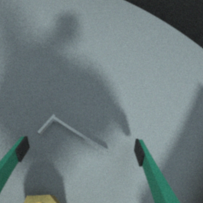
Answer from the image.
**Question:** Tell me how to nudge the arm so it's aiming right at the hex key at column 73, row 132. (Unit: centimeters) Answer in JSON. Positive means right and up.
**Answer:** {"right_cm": -0.6, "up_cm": 0.1}

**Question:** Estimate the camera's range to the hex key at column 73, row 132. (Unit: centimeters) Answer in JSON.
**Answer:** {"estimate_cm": 11.6}

